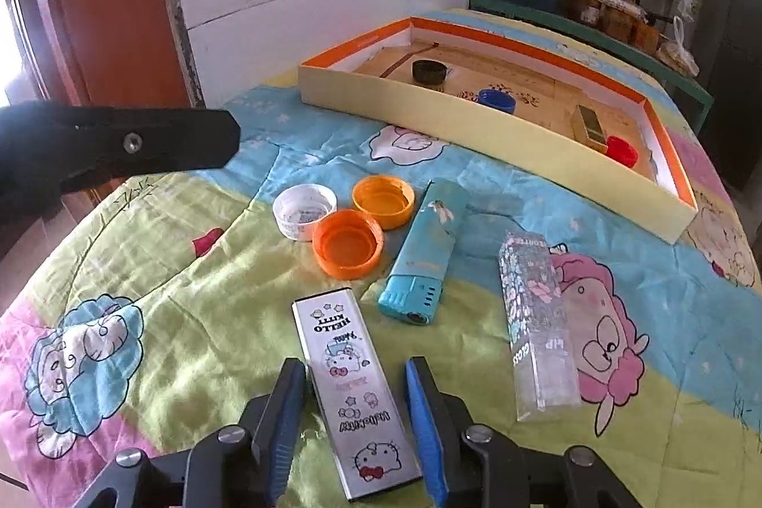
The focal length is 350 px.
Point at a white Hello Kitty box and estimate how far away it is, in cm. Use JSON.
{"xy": [375, 453], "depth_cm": 10.1}
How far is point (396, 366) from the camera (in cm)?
12.9
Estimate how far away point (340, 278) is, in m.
0.15
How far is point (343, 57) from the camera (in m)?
0.27
